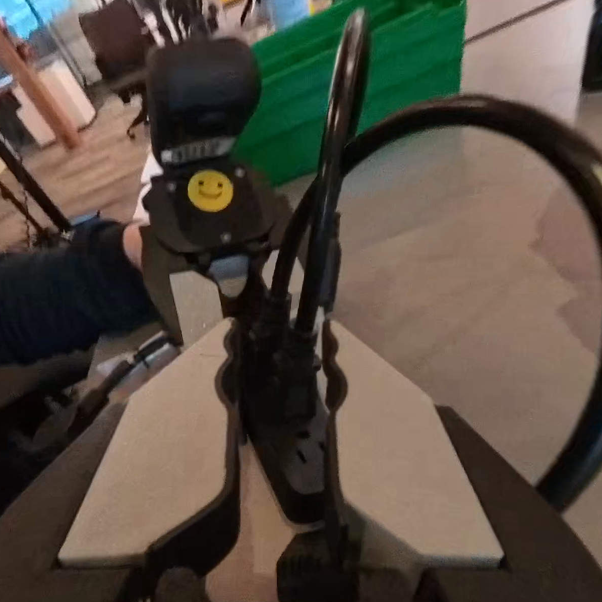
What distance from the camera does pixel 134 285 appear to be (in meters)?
0.346

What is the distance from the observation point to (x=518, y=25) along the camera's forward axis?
597mm

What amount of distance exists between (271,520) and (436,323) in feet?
0.508

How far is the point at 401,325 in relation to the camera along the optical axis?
0.882 feet

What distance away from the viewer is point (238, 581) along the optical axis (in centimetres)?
17.5

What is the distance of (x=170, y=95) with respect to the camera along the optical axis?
0.555ft

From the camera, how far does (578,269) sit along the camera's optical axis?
10.19 inches

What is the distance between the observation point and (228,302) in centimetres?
26.9

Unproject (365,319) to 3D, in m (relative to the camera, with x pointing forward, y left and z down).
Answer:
(0.284, -0.044, 0.016)

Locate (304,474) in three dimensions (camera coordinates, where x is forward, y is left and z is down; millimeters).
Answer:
(174, -1, 80)

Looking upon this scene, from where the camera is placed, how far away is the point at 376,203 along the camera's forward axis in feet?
1.280

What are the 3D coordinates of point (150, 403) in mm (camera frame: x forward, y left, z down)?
(90, 35, 25)

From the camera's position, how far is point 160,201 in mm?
235
